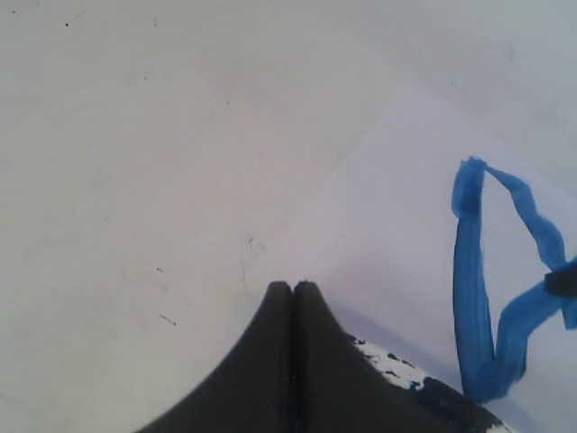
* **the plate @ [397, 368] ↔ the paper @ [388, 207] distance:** 11.7 centimeters
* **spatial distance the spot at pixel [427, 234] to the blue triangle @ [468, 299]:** 5.5 centimeters
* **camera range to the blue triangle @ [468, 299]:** 33.3 centimeters
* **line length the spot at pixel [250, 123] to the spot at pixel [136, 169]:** 9.9 centimeters
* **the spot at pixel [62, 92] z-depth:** 37.2 centimeters
